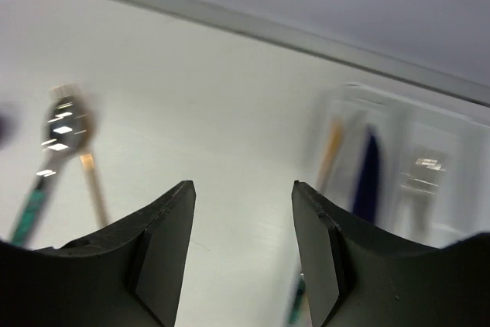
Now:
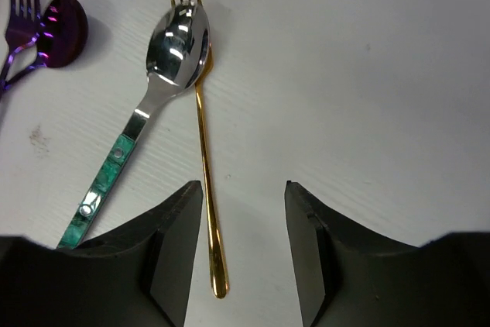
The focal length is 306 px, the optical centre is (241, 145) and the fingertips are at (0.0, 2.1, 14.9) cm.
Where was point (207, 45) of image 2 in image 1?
[86, 119]
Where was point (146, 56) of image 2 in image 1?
[46, 134]
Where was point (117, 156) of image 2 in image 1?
[31, 205]
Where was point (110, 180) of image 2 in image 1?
[27, 223]
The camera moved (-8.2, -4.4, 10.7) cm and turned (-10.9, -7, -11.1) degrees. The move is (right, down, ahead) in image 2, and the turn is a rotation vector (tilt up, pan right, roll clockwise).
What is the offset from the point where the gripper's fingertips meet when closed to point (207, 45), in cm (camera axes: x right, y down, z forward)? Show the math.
In image 1: (86, 119)
Lens distortion: small
With the camera's turn undone = (86, 119) rotated by (10.9, 7, 11.1) degrees = (138, 36)
Disparity in x = 138 − 207 = -69 px
Pixels from centre = 138 − 241 = -103 px
Depth = (focal length × move right − pixels from centre × move ahead) ÷ disparity = (306 × (-8.2) − (-103) × 10.7) ÷ (-69) = (-2509.2 − (-1102.1)) ÷ (-69) = -1407.1 ÷ (-69) = 20.4 cm
Right of the camera = (x − centre x) × depth ÷ focal length = (207 − 241) × 20.4 ÷ 306 = -2.3 cm
Down from the camera = (y − centre y) × depth ÷ focal length = (45 − 145) × 20.4 ÷ 306 = -6.7 cm
Offset = (right, down, depth) − fingertips = (-2.3, -6.7, 20.4) − (0.0, 2.1, 14.9) = (-2.3, -8.8, 5.5) cm
Between the fingers? no
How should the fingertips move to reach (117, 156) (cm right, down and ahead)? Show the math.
In image 1: (31, 205)
Lens distortion: small
With the camera's turn undone = (31, 205) rotated by (10.9, 7, 11.1) degrees = (81, 110)
Disparity in y = 110 − 156 = -46 px
Pixels from centre = 110 − 145 = -35 px
Depth = (focal length × move down − pixels from centre × move ahead) ÷ disparity = (306 × (-4.4) − (-35) × 10.7) ÷ (-46) = (-1346.4 − (-374.5)) ÷ (-46) = -971.9 ÷ (-46) = 21.1 cm
Right of the camera = (x − centre x) × depth ÷ focal length = (117 − 241) × 21.1 ÷ 306 = -8.6 cm
Down from the camera = (y − centre y) × depth ÷ focal length = (156 − 145) × 21.1 ÷ 306 = 0.8 cm
Offset = (right, down, depth) − fingertips = (-8.6, 0.8, 21.1) − (0.0, 2.1, 14.9) = (-8.6, -1.3, 6.2) cm
Between the fingers? no
